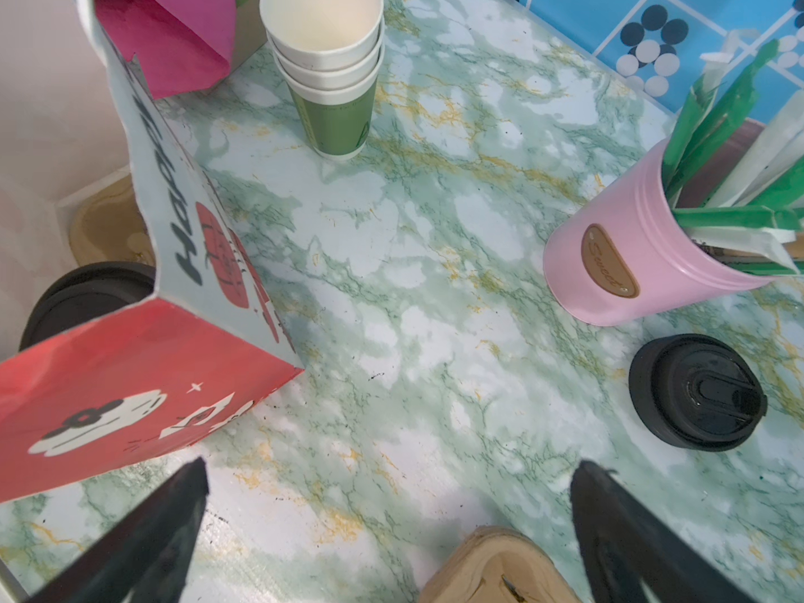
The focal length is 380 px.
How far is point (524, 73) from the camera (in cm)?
44.4
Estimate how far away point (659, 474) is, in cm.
32.8
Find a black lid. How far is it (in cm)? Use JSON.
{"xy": [699, 399], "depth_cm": 30.6}
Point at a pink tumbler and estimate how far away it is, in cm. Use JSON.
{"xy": [628, 268], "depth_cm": 26.6}
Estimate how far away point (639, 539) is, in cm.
6.6
